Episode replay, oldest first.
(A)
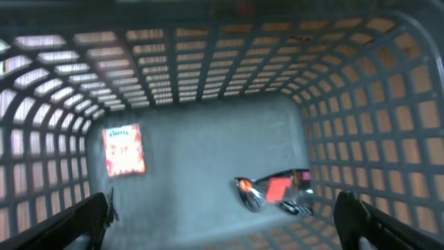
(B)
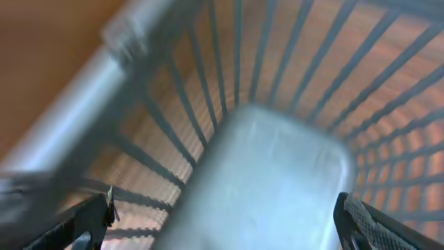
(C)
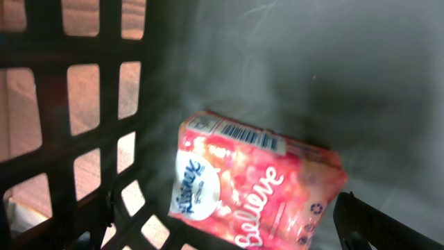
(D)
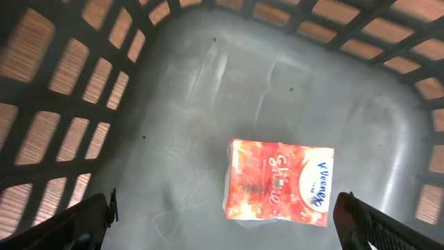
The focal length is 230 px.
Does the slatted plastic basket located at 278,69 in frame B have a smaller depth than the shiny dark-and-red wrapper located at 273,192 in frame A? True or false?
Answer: True.
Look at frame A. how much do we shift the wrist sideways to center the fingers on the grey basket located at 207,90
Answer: 22 mm left.
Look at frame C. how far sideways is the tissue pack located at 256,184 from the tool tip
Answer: 16 mm right.
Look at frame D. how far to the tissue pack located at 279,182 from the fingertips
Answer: 64 mm.
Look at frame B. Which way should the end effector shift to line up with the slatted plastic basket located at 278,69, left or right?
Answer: Right.
